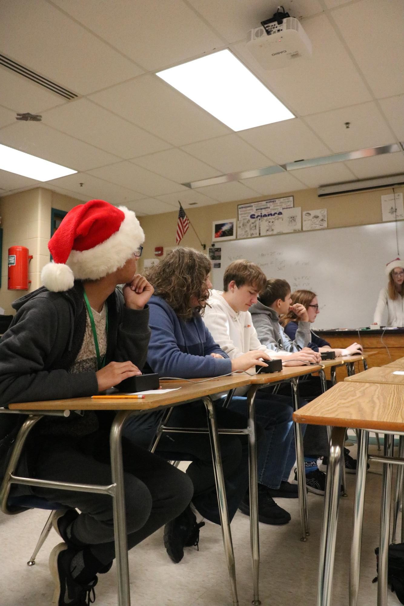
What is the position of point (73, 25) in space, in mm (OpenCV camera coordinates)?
(-726, -1562, 2607)

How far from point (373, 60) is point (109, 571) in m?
3.14

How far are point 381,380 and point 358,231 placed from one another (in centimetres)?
427

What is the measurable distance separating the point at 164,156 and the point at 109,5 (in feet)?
6.62

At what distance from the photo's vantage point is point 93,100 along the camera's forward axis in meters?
3.40

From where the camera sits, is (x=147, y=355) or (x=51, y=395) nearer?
(x=51, y=395)

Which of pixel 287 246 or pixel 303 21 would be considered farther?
pixel 287 246

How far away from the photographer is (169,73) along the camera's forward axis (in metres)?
3.06

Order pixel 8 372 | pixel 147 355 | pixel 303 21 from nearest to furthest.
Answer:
pixel 8 372, pixel 147 355, pixel 303 21

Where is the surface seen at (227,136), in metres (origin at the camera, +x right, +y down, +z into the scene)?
(0.22, -1.45, 4.03)

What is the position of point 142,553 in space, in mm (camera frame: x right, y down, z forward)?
(-210, 886, 1638)

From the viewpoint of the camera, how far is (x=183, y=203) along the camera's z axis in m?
6.11

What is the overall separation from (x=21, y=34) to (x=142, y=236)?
2062 mm

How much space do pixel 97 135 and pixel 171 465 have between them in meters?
3.39

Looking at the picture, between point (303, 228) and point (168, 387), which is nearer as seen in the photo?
point (168, 387)

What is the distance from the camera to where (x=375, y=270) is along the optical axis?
5.21m

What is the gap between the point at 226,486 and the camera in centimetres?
158

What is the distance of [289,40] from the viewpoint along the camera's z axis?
101 inches

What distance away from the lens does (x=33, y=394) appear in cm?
102

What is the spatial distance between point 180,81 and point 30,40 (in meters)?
0.96

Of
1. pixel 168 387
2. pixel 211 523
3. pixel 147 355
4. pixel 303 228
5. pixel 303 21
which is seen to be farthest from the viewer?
pixel 303 228

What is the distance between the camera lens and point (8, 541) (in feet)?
5.67

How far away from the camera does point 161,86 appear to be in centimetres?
321
